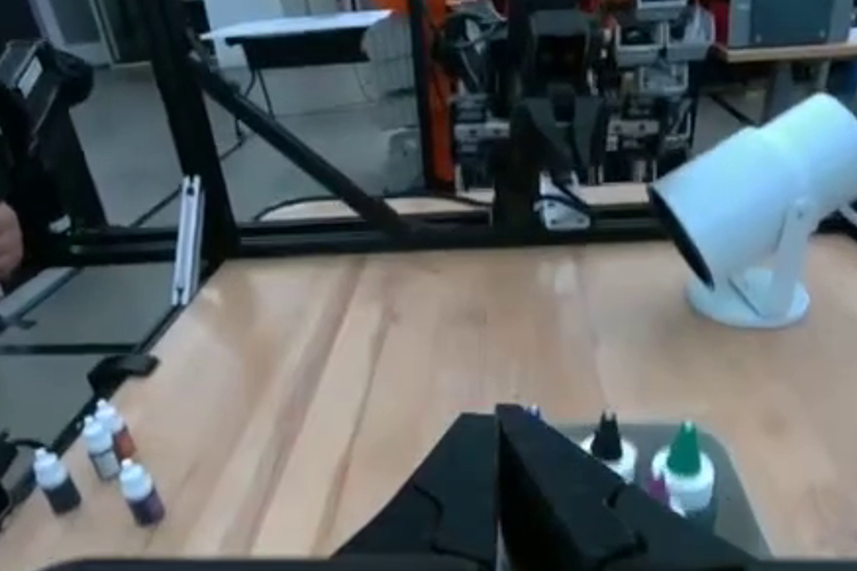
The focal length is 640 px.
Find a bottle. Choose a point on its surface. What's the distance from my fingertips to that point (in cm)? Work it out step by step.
Where the fingertips would meet: at (493, 427), depth: about 10.9 cm
Bottle: at (51, 475), depth: about 42.6 cm
Forward = object depth - fingertip depth = 42.6 - 10.9 = 31.7 cm
Right of the fingertips: about -26.6 cm
Down from the fingertips: about 8.7 cm
Straight-line distance = sqrt(forward^2 + right^2 + down^2) = sqrt(31.7^2 + (-26.6)^2 + 8.7^2) = 42.3 cm
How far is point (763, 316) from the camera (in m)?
0.55
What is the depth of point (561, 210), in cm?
75.1
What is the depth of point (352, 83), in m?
3.72
